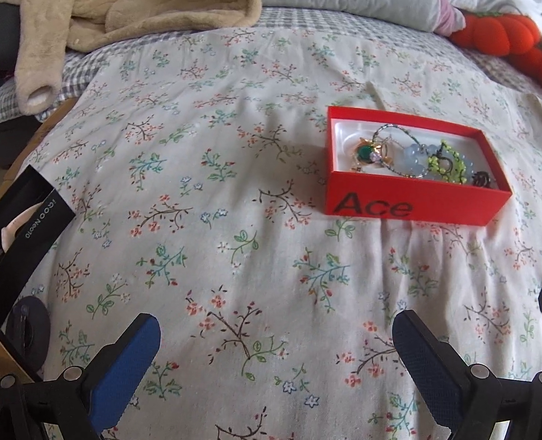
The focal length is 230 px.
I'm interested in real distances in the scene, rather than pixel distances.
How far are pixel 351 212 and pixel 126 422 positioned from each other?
256mm

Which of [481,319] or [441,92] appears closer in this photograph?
[481,319]

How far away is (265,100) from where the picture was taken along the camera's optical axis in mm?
352

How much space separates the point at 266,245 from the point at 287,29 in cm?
42.5

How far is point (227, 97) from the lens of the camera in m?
0.354

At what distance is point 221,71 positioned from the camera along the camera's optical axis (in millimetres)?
433

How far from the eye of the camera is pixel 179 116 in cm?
32.7

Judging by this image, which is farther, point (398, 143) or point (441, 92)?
point (441, 92)

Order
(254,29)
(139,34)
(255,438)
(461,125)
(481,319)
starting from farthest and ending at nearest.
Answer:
(139,34) > (254,29) > (461,125) > (481,319) > (255,438)

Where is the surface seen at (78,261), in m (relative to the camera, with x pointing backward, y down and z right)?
(-0.211, 0.038, -0.186)

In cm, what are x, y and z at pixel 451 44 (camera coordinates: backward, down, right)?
(-54.5, -53.7, 53.5)

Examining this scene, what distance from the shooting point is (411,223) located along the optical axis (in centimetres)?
23.1

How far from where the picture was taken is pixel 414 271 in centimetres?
20.5

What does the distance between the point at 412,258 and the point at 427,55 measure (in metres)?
0.441

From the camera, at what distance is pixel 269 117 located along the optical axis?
0.318 metres

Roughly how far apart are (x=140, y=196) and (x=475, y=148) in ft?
1.167

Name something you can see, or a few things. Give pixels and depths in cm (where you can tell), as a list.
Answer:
- beige fleece garment (128,14)
- floral sheet (210,188): 25.5 cm

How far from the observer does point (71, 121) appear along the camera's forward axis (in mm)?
377
